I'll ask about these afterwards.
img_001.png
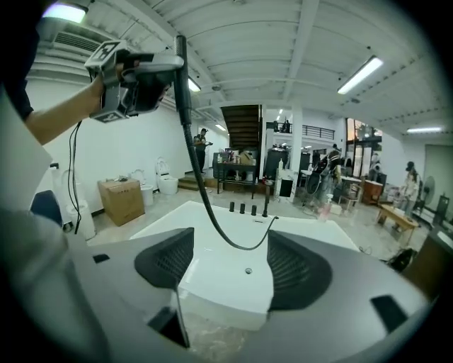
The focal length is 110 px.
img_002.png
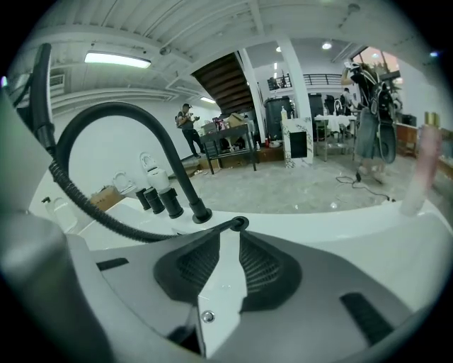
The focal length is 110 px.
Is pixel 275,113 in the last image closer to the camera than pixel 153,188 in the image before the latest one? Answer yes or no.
yes
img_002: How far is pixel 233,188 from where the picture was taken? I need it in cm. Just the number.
155
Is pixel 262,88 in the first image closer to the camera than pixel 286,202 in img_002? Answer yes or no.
no
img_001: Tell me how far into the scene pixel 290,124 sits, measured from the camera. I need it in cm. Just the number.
707
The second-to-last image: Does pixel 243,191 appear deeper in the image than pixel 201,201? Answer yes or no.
yes
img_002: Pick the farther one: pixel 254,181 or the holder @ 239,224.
pixel 254,181
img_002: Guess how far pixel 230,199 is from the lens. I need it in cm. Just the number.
132
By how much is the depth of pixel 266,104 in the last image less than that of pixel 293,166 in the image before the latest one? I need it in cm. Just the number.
61
